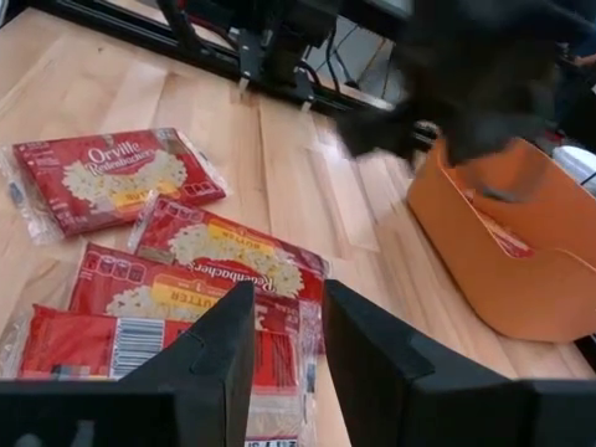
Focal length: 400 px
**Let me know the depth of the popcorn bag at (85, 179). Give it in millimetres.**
332

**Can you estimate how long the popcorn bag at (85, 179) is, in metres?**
0.182

